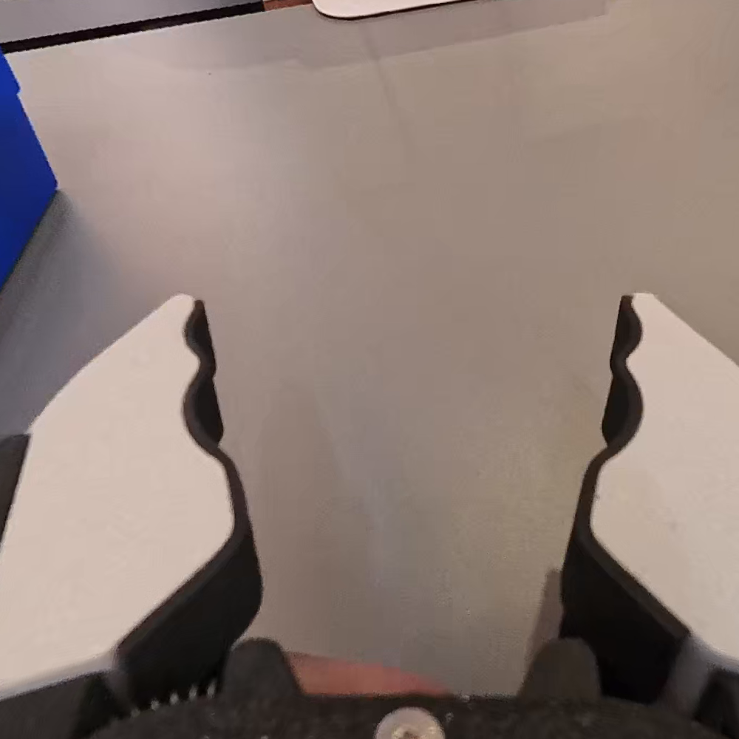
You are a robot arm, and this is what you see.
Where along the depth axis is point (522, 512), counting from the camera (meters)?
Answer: Around 0.189 meters.
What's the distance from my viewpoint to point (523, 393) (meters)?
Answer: About 0.215 meters from the camera.
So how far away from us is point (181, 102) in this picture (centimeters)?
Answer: Looks like 37.1 centimeters.
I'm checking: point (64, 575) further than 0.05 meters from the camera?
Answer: yes
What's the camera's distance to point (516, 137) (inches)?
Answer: 12.3 inches or so.
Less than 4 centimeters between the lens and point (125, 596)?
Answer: no
